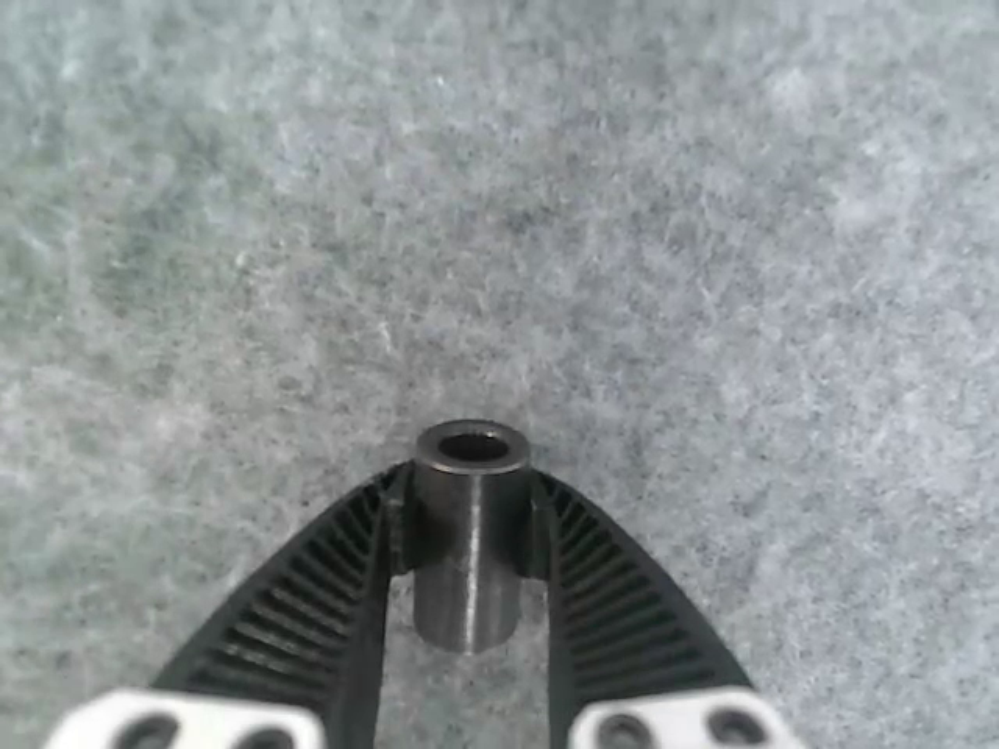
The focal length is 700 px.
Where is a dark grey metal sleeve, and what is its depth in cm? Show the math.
Location: (470, 464)
Opposite edges: (472, 420), (472, 651)
Size in the image = 651 - 420 = 231 px
Real size ≈ 3.9 cm
Depth = focal length * real size / size in the image = 700 * 3.9 / 231 = 11.8 cm
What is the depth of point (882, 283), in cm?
13.5
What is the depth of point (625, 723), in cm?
7.5
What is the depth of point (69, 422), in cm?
12.3
